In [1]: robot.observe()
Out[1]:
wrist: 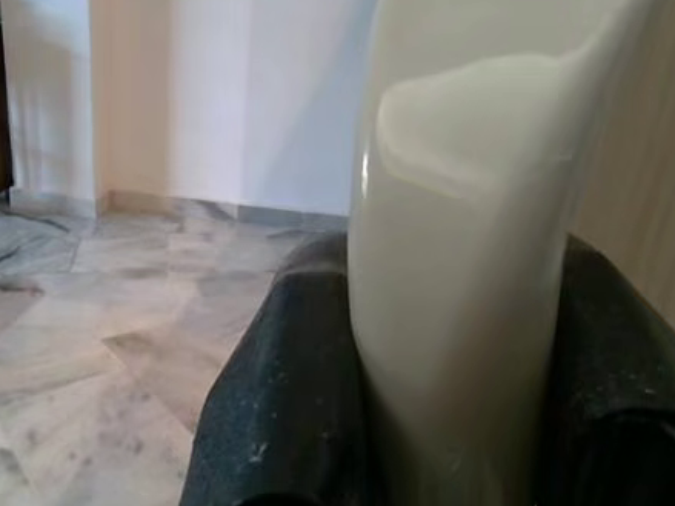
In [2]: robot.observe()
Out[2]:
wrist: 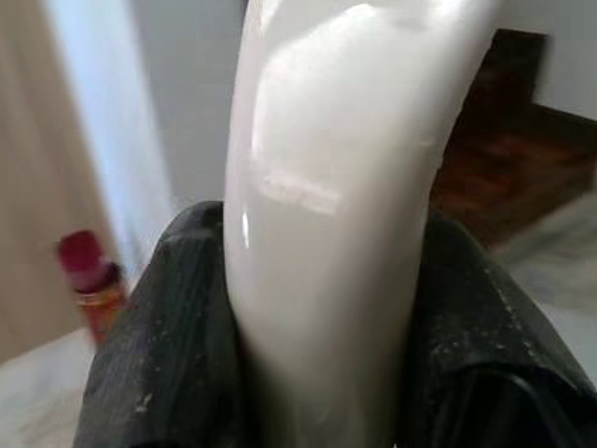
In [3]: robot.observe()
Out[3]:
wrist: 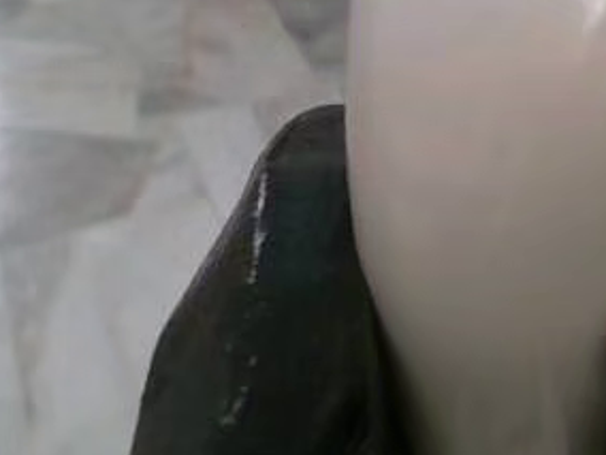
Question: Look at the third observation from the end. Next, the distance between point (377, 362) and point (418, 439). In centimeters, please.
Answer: Approx. 0.9 centimetres

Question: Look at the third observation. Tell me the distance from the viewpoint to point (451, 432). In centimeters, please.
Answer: Approx. 6.6 centimetres

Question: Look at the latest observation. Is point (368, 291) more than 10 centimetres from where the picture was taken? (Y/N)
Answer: N

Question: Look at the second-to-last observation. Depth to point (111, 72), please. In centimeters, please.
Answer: Approx. 73.4 centimetres

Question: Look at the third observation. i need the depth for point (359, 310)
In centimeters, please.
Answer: Approx. 6.2 centimetres

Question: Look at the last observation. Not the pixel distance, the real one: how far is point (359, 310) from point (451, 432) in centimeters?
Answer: Approx. 1.3 centimetres

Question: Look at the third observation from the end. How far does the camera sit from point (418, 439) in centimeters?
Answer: Approx. 6.3 centimetres

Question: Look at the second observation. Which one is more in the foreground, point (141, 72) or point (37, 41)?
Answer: Point (141, 72)

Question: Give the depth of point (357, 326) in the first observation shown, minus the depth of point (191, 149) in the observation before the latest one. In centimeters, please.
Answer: -66.4 centimetres

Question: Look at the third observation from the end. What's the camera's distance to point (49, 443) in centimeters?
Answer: Approx. 124.5 centimetres

